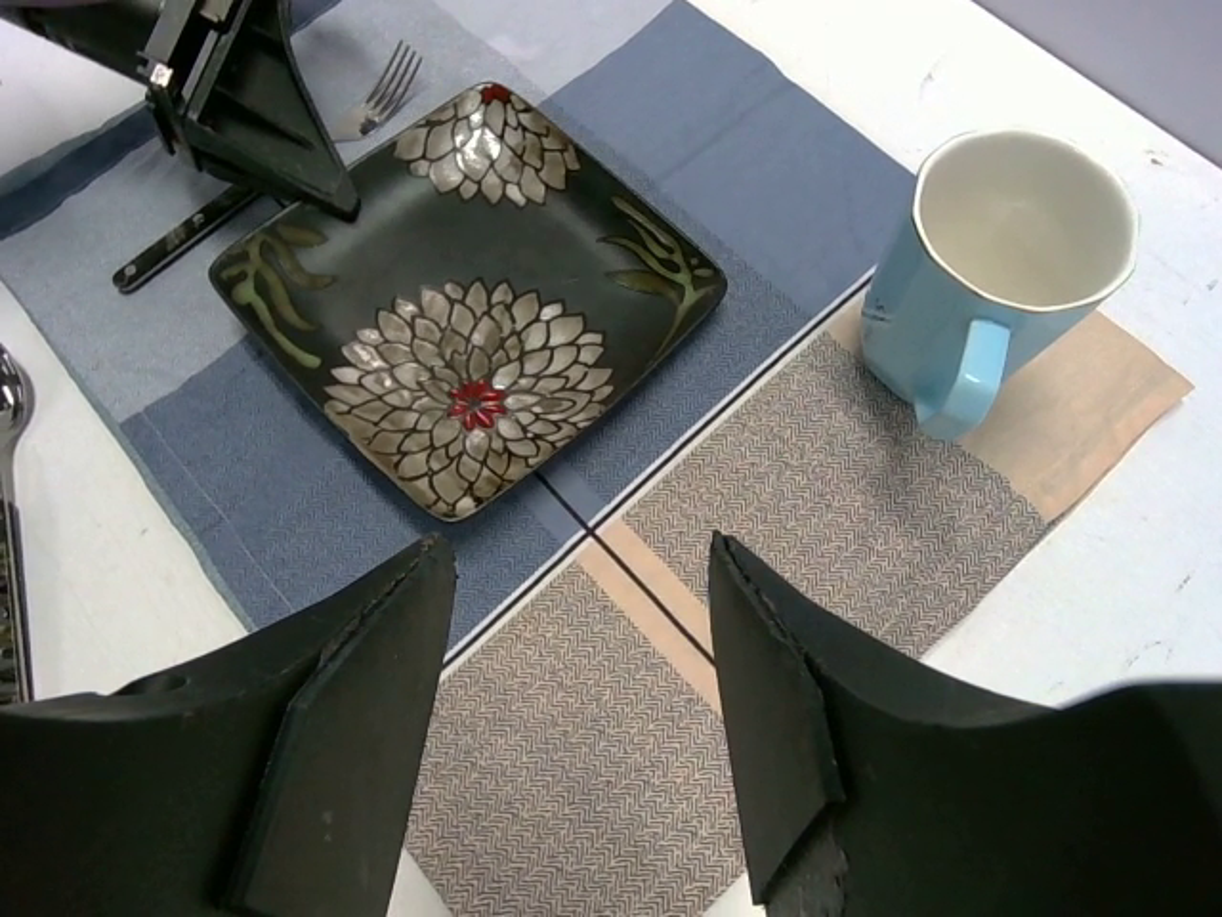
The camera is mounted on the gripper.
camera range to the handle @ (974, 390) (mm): 269
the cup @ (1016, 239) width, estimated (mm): 76
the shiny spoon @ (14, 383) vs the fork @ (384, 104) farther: fork
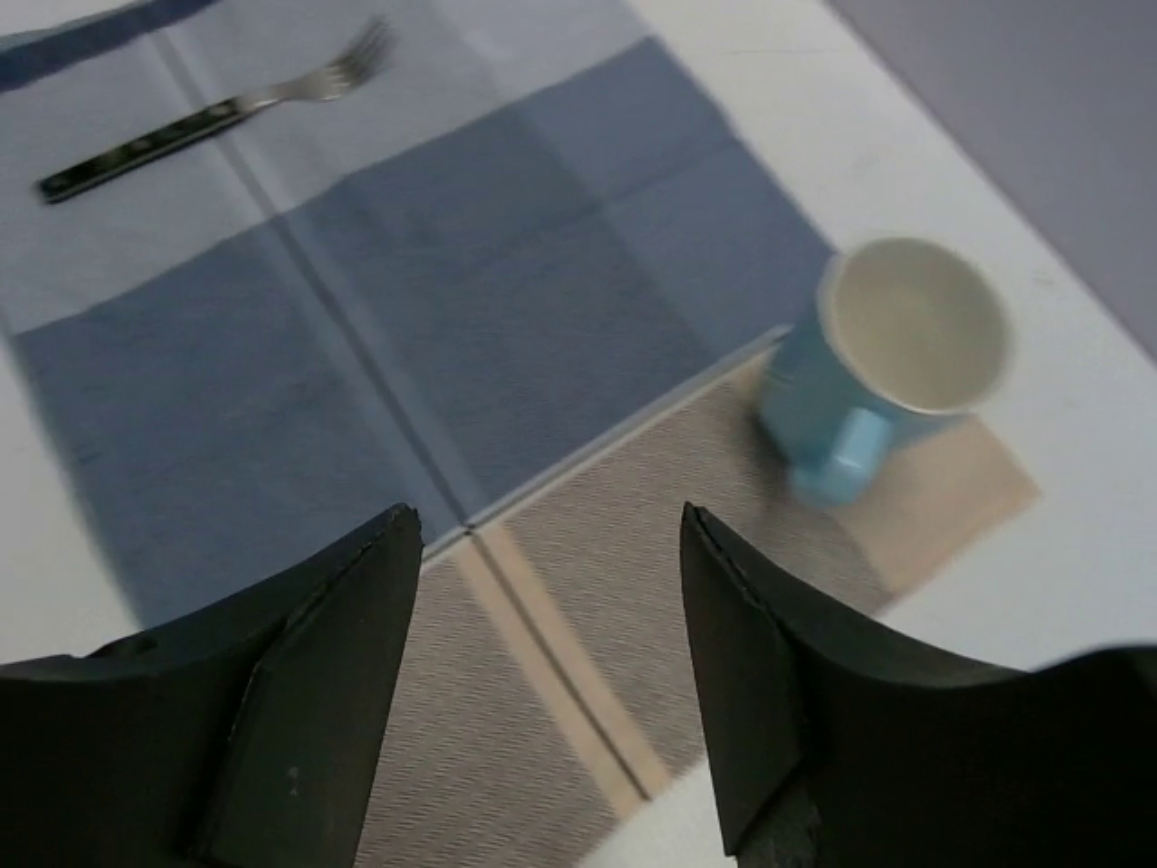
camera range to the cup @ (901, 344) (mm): 293
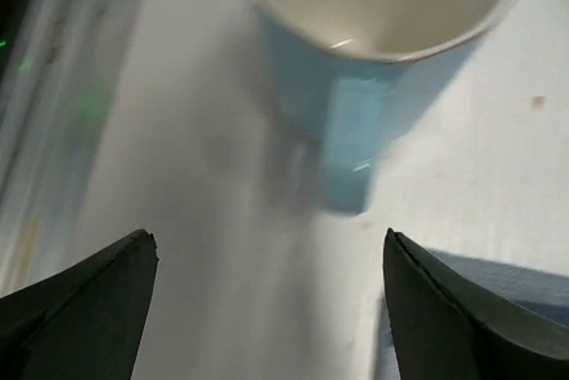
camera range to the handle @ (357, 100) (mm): 143
